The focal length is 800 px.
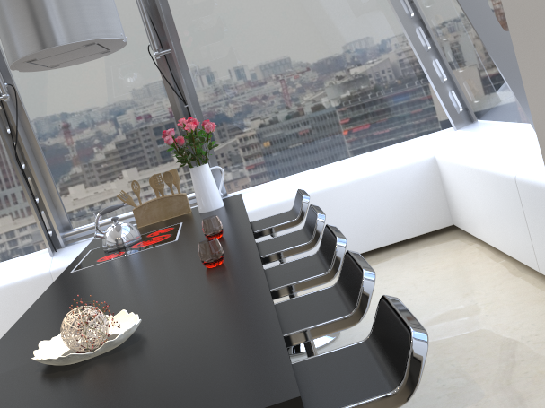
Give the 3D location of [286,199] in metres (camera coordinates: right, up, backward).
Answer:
(0.11, 0.04, -6.13)

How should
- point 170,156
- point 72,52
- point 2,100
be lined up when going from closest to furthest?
1. point 72,52
2. point 2,100
3. point 170,156

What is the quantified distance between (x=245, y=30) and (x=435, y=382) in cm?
343

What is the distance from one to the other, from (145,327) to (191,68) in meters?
3.89

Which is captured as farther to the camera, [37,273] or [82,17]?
[37,273]

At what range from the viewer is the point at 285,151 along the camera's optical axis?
21.4 ft

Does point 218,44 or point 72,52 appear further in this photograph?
point 218,44

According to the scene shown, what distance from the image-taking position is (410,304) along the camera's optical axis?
15.7ft

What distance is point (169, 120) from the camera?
6293 mm

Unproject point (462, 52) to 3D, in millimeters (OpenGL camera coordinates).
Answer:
(1410, 1123, -5792)

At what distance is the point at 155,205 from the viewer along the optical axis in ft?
16.9

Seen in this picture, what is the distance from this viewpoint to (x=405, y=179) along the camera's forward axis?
20.2 feet

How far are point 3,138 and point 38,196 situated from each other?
0.64m

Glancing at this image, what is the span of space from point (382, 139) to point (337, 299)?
4.13 meters

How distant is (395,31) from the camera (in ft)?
20.6

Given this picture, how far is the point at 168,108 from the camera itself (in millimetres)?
6254

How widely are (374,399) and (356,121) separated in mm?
4895

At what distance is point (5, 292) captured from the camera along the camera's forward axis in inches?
239

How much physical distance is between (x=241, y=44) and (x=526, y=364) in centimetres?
356

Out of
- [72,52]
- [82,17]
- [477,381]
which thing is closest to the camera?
[477,381]

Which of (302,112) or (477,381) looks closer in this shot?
(477,381)

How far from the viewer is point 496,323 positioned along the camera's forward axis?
13.4ft

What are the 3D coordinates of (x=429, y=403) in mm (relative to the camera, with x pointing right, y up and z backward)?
(670, -847, -3417)
